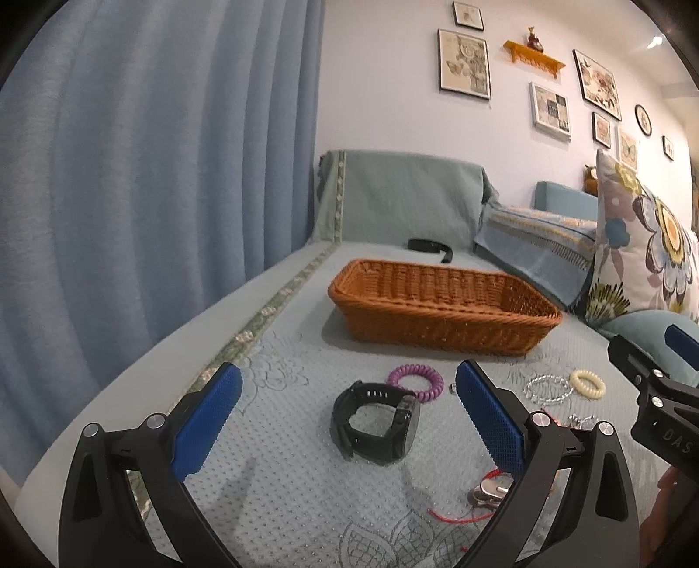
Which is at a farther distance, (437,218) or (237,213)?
(437,218)

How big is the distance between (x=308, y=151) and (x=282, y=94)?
410 mm

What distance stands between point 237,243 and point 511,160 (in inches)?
56.86

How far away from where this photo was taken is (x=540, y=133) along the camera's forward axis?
3.574 feet

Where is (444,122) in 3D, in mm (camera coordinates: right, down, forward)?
(501, -886, 1164)

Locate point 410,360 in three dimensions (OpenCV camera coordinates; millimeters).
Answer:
(67, 79, 285)

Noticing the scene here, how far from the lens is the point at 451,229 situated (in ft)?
3.722

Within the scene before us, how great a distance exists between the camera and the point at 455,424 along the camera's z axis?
0.191m

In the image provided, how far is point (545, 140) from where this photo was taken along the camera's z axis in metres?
1.096

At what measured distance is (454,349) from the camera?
29.7 centimetres

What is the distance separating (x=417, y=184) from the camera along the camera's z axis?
1139 mm

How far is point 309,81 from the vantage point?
0.972 metres

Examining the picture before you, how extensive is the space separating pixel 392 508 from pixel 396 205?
1167 millimetres

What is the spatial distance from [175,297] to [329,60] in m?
1.472

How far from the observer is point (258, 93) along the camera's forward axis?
23.06 inches

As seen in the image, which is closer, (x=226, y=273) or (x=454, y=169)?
(x=226, y=273)

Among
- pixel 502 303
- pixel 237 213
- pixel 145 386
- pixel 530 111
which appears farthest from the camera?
pixel 530 111
